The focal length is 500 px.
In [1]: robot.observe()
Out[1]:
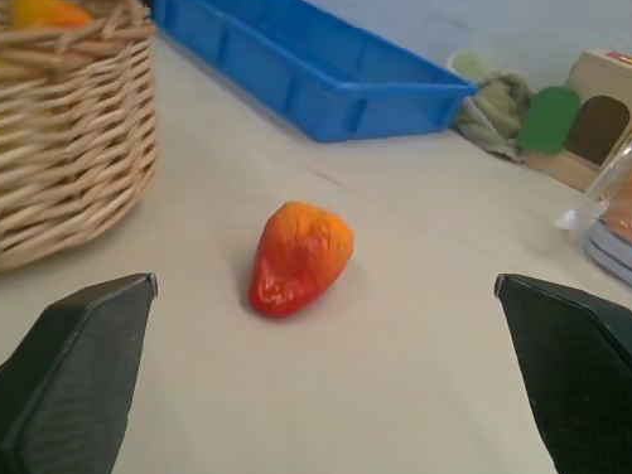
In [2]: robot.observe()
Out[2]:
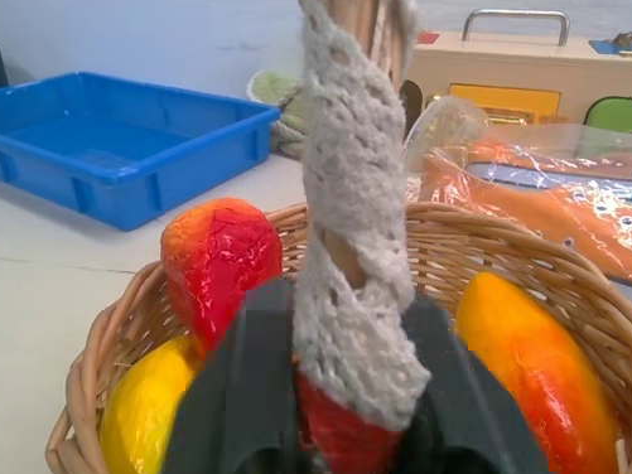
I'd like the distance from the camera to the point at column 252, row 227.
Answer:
19.8 cm
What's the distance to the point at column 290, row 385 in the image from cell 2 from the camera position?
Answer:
6.0 cm
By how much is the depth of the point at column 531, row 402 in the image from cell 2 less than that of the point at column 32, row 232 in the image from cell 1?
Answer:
3.7 cm
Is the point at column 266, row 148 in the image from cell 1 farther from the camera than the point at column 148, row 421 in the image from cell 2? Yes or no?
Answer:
Yes
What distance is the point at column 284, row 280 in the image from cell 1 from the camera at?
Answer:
25.2 cm
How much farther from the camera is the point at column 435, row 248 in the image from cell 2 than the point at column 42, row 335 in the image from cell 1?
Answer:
19.0 cm
